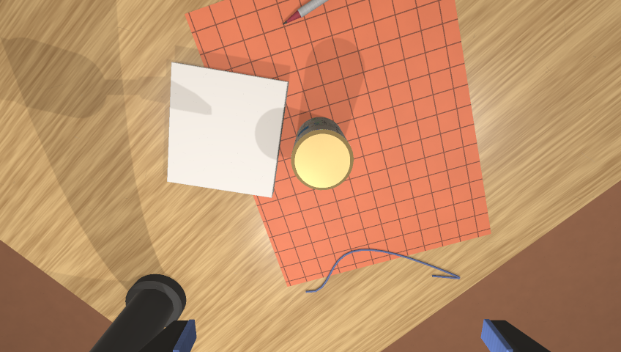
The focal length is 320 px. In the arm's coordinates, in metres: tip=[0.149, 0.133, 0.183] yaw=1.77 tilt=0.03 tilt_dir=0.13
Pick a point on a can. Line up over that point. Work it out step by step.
Can: pixel (321, 155)
Going straight down, the gripper lands at: (321, 166)
Gap right in the picture ≈ 0.000 m
Gap up in the picture ≈ 0.012 m
Picture right, in the arm's axes = (cos(yaw), sin(yaw)) = (cos(1.77), sin(1.77)) = (-0.198, 0.980)
Picture up, in the arm's axes = (-sin(yaw), cos(yaw)) = (-0.980, -0.198)
Move = gap right · picture right + gap up · picture up = 0.000 · (-0.198, 0.980) + 0.012 · (-0.980, -0.198) = (-0.012, -0.002) m
New position = tip + move = (0.149, 0.133) + (-0.012, -0.002) = (0.137, 0.131) m
Length of the move = √((-0.012)² + (-0.002)²) = 0.012 m
Lined up before the move (within 0.02 m)? 0.012 < 0.02, so yes
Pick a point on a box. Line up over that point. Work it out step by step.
Box: pixel (225, 129)
Going straight down, the gripper lands at: (321, 166)
Gap right in the picture ≈ -0.124 m
Gap up in the picture ≈ 0.025 m
Picture right, in the arm's axes = (cos(yaw), sin(yaw)) = (cos(1.77), sin(1.77)) = (-0.198, 0.980)
Picture up, in the arm's axes = (-sin(yaw), cos(yaw)) = (-0.980, -0.198)
Move = gap right · picture right + gap up · picture up = -0.124 · (-0.198, 0.980) + 0.025 · (-0.980, -0.198) = (0.000, -0.126) m
New position = tip + move = (0.149, 0.133) + (0.000, -0.126) = (0.149, 0.007) m
Length of the move = √(0.000² + (-0.126)²) = 0.126 m
Lined up before the move (within 0.02 m)? 0.126 ≥ 0.02, so no
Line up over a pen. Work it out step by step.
Pen: pixel (305, 9)
Going straight down, the gripper lands at: (321, 166)
Gap right in the picture ≈ -0.017 m
Gap up in the picture ≈ 0.169 m
Picture right, in the arm's axes = (cos(yaw), sin(yaw)) = (cos(1.77), sin(1.77)) = (-0.198, 0.980)
Picture up, in the arm's axes = (-sin(yaw), cos(yaw)) = (-0.980, -0.198)
Move = gap right · picture right + gap up · picture up = -0.017 · (-0.198, 0.980) + 0.169 · (-0.980, -0.198) = (-0.162, -0.050) m
New position = tip + move = (0.149, 0.133) + (-0.162, -0.050) = (-0.013, 0.083) m
Length of the move = √((-0.162)² + (-0.050)²) = 0.170 m
Lined up before the move (within 0.02 m)? 0.170 ≥ 0.02, so no
